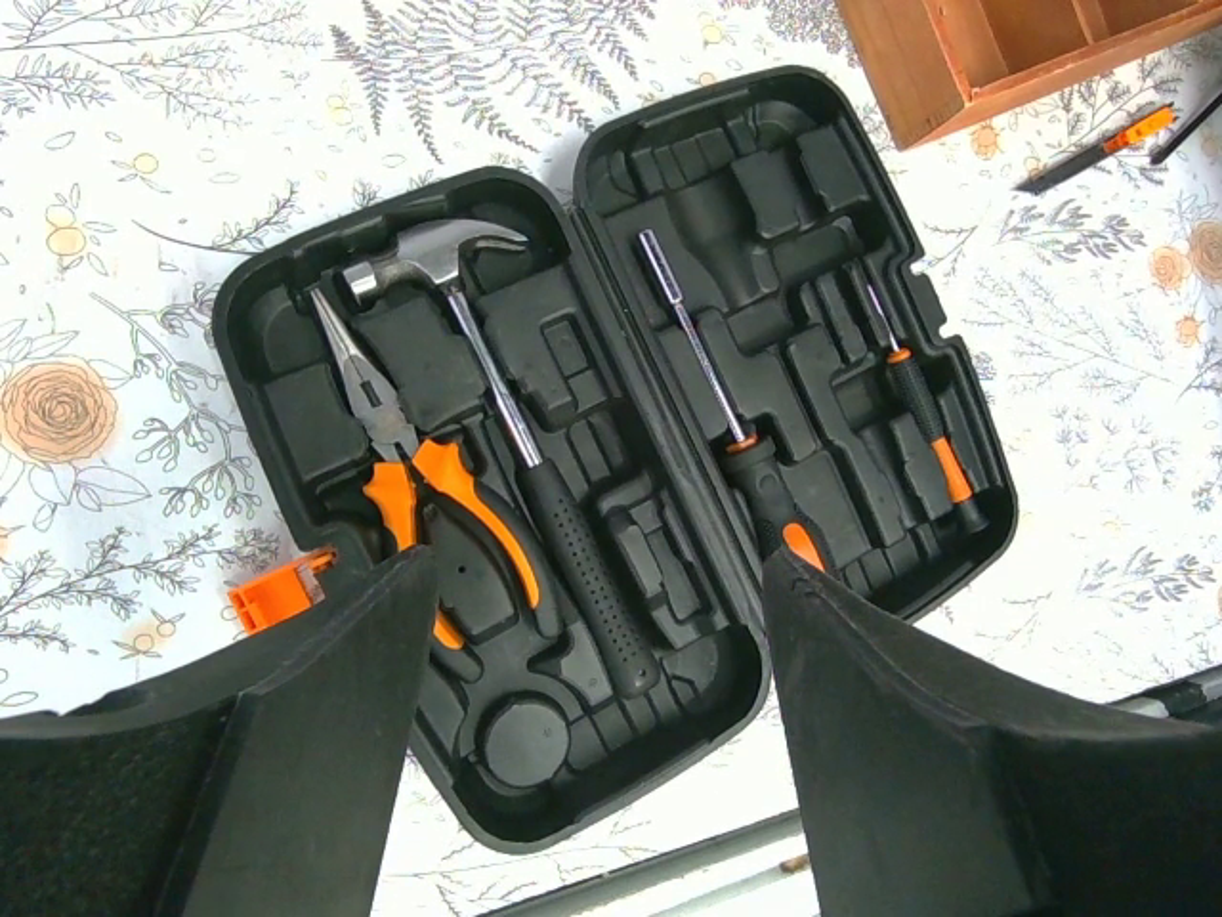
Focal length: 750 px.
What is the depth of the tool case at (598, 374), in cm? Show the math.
True size: about 24.3 cm
Opposite edges: (498, 168), (759, 706)
Apparent size = sqrt((759 - 498)^2 + (706 - 168)^2) = 598 px
Distance from the camera = focal length * true size / apparent size = 750 * 24.3 / 598 = 30.5 cm
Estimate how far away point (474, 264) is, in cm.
30.5
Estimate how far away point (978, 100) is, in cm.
34.2
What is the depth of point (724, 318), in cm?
32.6
